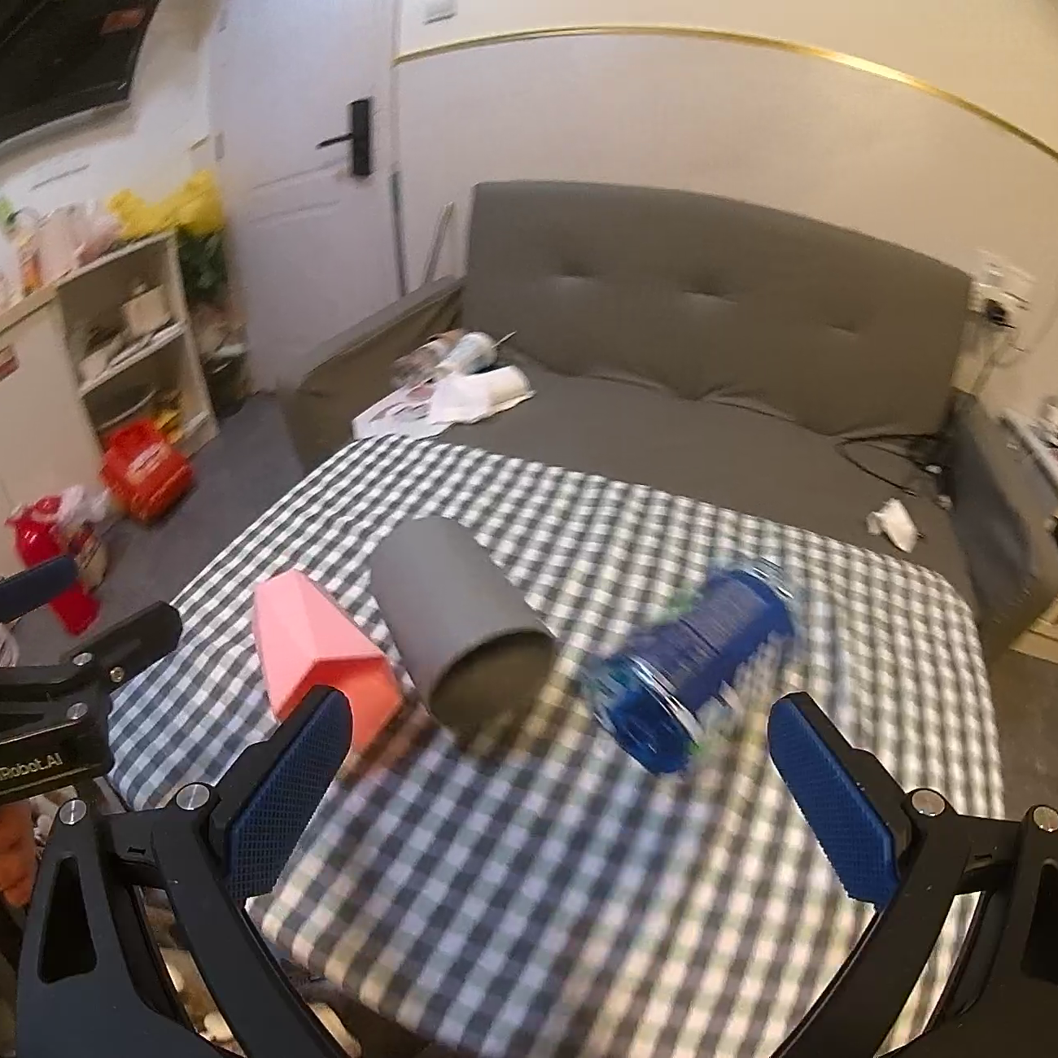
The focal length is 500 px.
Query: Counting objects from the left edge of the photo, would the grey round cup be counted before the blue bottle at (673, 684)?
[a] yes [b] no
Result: a
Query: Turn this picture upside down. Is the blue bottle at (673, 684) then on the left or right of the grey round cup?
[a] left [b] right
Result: a
